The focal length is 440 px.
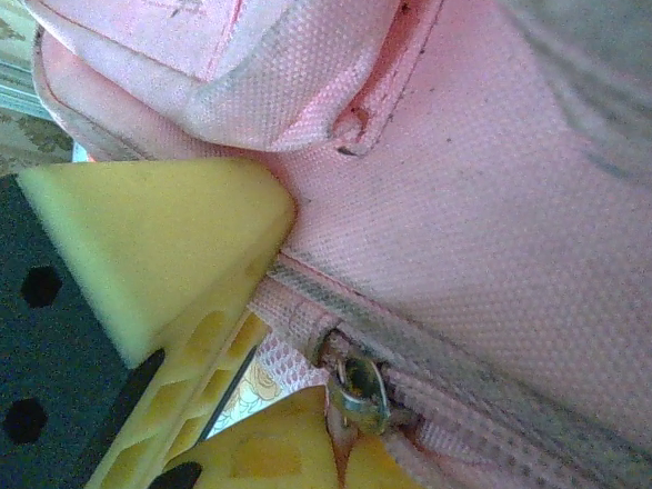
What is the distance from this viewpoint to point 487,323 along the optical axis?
61 mm

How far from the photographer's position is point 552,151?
58 millimetres

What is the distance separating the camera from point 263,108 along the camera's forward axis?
72 millimetres

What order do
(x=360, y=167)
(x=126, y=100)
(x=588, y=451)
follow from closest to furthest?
(x=588, y=451) → (x=360, y=167) → (x=126, y=100)

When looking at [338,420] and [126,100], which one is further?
[126,100]

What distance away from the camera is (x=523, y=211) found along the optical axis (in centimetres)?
5.9

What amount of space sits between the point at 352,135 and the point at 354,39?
1.5 cm

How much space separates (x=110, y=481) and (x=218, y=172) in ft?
0.167

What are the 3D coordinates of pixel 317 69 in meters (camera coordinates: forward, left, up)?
(0.067, 0.001, 0.027)

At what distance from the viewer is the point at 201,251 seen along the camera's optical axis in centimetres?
6.3

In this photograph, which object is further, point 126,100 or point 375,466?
point 126,100

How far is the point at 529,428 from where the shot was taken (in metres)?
0.056

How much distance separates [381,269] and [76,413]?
0.150 ft

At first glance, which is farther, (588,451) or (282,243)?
(282,243)

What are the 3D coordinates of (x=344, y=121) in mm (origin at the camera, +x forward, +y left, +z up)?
(73, -3, 20)

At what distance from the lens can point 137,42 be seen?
0.359 ft

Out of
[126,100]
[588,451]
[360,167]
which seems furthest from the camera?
[126,100]

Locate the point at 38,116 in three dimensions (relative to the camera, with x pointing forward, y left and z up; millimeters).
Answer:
(598, 393, 175)

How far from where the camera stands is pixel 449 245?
0.064 metres

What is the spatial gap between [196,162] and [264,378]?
0.505 ft

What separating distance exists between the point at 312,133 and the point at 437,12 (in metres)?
0.027

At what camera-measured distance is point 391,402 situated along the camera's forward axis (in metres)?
0.066
